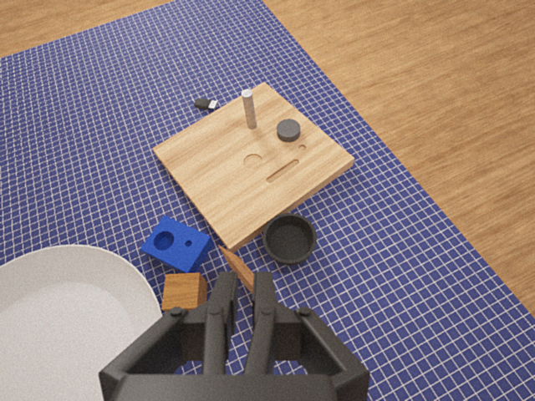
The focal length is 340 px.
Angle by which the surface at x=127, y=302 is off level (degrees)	23
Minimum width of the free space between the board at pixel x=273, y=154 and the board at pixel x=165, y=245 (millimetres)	8
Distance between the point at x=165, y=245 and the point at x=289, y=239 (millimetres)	143
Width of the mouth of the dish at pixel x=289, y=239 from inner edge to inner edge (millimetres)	53
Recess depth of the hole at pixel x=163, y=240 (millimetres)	13
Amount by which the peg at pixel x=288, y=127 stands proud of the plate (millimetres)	11
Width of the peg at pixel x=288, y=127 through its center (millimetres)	31
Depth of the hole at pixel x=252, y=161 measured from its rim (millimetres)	3
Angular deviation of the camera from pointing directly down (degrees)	30
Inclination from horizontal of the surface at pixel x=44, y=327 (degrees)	0
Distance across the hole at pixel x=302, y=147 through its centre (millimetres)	10
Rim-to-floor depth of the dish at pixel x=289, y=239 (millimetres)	18
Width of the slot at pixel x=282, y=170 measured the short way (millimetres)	9
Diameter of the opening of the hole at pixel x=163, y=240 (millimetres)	24
